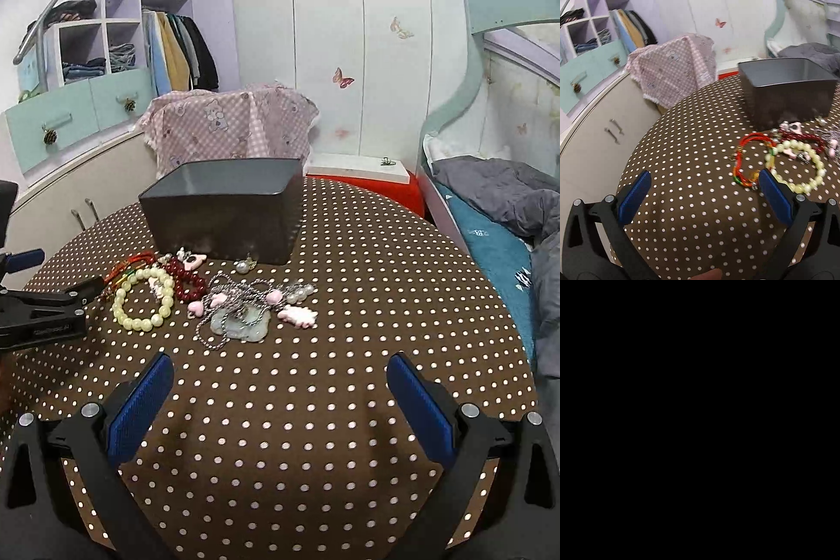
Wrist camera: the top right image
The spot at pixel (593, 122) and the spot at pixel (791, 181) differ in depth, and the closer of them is the spot at pixel (791, 181).
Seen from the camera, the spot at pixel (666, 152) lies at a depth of 0.193 m.
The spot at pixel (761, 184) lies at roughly 0.103 m from the camera.
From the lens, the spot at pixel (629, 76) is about 0.743 m away.
